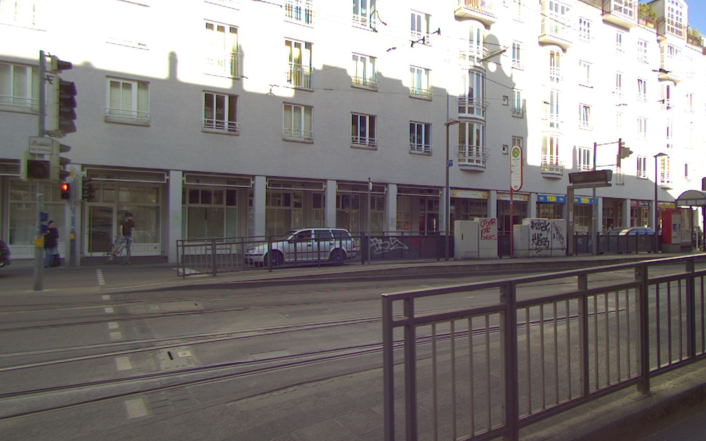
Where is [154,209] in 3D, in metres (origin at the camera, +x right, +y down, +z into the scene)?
(-8.77, -0.49, 20.95)

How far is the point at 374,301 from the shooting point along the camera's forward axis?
28.6 feet

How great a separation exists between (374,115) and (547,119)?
40.8ft

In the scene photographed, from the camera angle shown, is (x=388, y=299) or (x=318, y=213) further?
(x=318, y=213)

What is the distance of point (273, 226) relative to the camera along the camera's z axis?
2324 centimetres

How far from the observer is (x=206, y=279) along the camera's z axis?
453 inches

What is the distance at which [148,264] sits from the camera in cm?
1721

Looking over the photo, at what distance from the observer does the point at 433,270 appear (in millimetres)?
12605

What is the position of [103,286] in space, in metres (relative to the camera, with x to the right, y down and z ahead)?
(-5.90, 1.50, 11.29)

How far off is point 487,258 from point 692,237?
52.7 feet

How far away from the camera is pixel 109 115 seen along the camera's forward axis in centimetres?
1727

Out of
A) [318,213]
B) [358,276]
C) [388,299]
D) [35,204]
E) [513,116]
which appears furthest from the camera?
[513,116]

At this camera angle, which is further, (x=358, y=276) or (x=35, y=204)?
(x=35, y=204)

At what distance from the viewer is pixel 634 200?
3754 centimetres

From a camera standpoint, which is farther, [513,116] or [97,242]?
[513,116]

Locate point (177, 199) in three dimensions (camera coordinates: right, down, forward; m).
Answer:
(-6.77, -0.77, 18.26)

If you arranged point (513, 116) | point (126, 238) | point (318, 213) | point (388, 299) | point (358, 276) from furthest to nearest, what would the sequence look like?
point (513, 116)
point (318, 213)
point (126, 238)
point (358, 276)
point (388, 299)

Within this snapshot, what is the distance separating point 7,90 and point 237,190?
9.12 metres

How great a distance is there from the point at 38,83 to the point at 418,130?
687 inches

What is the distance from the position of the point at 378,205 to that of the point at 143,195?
39.0 ft

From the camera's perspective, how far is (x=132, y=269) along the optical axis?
15420mm

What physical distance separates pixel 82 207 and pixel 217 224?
212 inches

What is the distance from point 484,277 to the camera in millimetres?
11888
